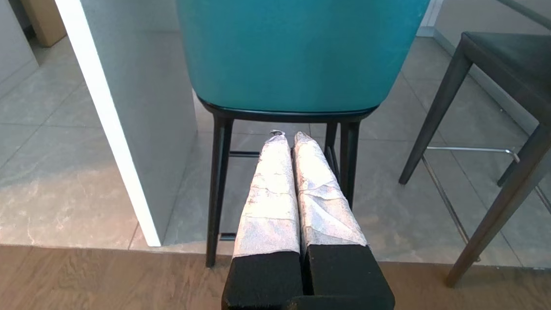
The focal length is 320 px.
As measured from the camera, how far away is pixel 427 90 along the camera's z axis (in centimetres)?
184.8

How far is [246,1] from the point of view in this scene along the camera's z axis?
0.424 metres

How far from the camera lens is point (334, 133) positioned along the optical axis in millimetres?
1077

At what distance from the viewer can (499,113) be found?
1706 millimetres

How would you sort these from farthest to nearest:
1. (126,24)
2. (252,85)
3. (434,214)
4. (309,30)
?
(434,214) → (126,24) → (252,85) → (309,30)

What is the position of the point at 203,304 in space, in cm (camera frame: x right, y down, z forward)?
(-19.9, 41.5, 85.8)

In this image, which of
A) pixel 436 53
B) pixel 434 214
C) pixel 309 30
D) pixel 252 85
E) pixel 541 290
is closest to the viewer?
pixel 309 30

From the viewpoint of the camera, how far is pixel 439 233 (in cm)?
109.7

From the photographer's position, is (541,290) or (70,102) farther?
(70,102)

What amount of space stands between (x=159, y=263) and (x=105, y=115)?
505 millimetres

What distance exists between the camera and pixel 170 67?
0.991 metres

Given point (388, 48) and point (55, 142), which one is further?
point (55, 142)

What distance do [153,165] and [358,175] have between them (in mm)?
793

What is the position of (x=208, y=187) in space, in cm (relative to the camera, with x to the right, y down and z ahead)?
(-25.2, 12.4, 118.5)

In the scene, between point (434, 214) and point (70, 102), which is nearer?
point (434, 214)

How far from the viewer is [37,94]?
159.9 cm

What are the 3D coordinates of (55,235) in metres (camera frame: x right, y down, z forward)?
(-0.709, 0.259, 0.982)

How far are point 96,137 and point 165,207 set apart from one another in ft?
2.024

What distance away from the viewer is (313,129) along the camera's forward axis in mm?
1513

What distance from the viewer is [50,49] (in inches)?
78.85

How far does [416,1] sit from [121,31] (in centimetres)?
55.5

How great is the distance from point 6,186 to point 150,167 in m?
0.709

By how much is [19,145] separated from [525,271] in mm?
1938
